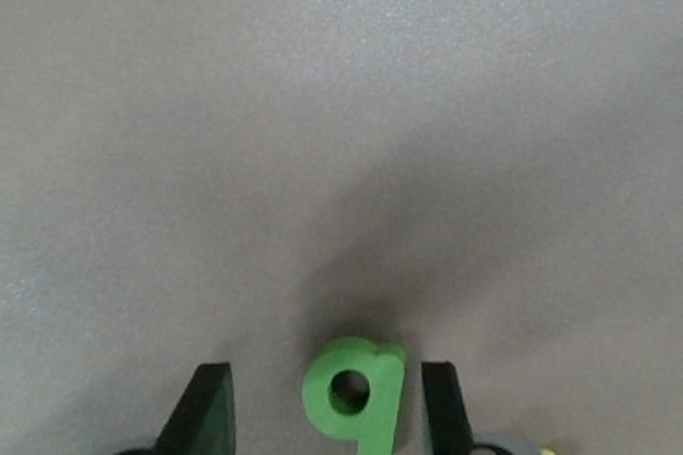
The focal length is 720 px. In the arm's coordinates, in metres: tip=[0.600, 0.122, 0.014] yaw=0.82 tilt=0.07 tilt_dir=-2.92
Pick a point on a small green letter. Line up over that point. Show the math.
Small green letter: at (355, 374)
Where the gripper would land: (332, 374)
Error right in the image ~ 0.005 m
Error up in the image ~ -0.002 m
Image right, in the arm's axes = (cos(yaw), sin(yaw)) = (cos(0.82), sin(0.82)) = (0.682, 0.731)
Image up, in the arm's axes = (-sin(yaw), cos(yaw)) = (-0.731, 0.682)
Move = error right * image right + error up * image up = 0.005 * (0.682, 0.731) + (-0.002) * (-0.731, 0.682) = (0.005, 0.002) m
Goal = tip + move = (0.600, 0.122) + (0.005, 0.002) = (0.605, 0.124) m
Distance to move = sqrt(0.005**2 + 0.002**2) = 0.005 m
Lined up to begin with (within 0.02 m)? 0.005 < 0.02, so yes
